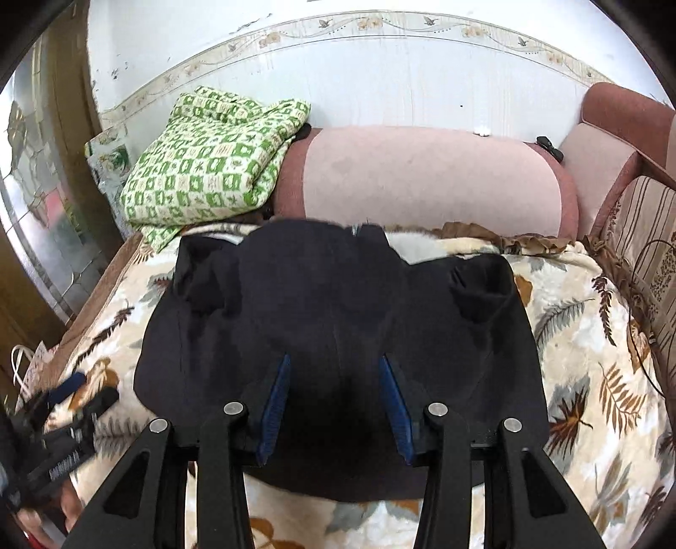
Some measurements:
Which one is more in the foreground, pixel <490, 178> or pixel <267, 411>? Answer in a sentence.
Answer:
Between pixel <490, 178> and pixel <267, 411>, the one more in the foreground is pixel <267, 411>.
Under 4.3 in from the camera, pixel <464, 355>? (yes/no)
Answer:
no
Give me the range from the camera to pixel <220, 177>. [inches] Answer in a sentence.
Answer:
Looking through the camera, pixel <220, 177> is about 18 in away.
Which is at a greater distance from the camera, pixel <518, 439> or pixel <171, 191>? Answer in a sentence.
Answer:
Of pixel <518, 439> and pixel <171, 191>, the more distant from the viewpoint is pixel <171, 191>.
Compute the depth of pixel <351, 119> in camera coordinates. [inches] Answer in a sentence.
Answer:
Pixel <351, 119> lies at roughly 25 in from the camera.
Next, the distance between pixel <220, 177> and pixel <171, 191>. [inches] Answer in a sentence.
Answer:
As the crow flies, pixel <220, 177> to pixel <171, 191> is 6 in.
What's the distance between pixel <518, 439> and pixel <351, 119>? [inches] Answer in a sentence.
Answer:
Pixel <518, 439> and pixel <351, 119> are 32 in apart.
